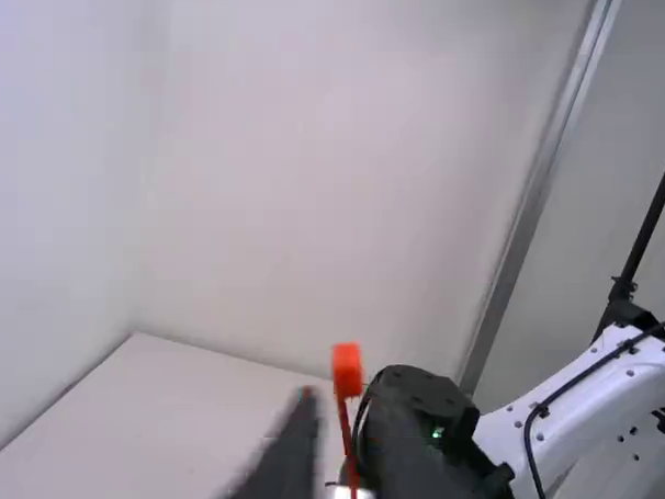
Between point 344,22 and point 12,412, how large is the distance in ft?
2.885

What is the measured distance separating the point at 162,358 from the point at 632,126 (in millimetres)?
1090

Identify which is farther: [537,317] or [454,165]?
[537,317]

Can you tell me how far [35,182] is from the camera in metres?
0.601

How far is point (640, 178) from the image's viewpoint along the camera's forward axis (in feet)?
2.784

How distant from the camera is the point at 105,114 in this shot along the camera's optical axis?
723mm

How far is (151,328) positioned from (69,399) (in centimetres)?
28.1

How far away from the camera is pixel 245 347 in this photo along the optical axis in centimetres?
103.0

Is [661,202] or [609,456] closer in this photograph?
[609,456]

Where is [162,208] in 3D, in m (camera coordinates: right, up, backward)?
(-0.374, 0.089, -0.951)

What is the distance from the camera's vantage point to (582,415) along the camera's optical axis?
1.109 feet

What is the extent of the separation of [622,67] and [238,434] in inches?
39.34

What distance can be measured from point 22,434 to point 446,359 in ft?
2.684

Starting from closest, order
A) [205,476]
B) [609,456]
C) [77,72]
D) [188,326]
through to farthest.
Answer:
1. [609,456]
2. [77,72]
3. [205,476]
4. [188,326]

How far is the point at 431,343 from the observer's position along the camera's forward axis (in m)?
0.994

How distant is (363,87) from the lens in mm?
856

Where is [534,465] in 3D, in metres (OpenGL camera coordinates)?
(0.155, -0.166, -0.321)

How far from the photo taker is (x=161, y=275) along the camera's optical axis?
3.261ft

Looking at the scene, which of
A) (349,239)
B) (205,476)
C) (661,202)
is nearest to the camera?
(661,202)

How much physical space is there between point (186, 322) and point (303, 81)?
24.03 inches

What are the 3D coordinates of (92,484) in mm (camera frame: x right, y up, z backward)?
(-344, -337, -617)

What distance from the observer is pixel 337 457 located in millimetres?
782

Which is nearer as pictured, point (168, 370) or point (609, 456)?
point (609, 456)
